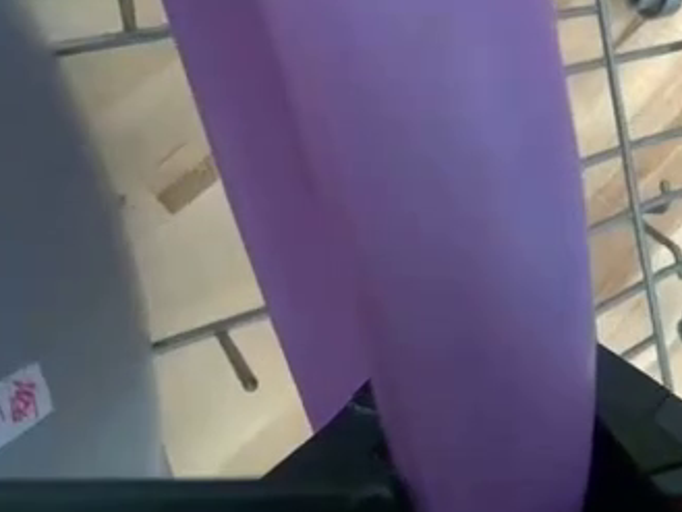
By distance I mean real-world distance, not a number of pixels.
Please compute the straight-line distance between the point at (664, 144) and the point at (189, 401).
Around 10.1 inches
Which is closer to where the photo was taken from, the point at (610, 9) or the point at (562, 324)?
The point at (562, 324)
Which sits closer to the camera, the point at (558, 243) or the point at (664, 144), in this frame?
The point at (558, 243)
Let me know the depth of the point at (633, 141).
Around 12.5 inches
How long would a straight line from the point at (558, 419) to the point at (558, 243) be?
Around 0.6 inches
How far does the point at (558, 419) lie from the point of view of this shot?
Around 2.4 inches
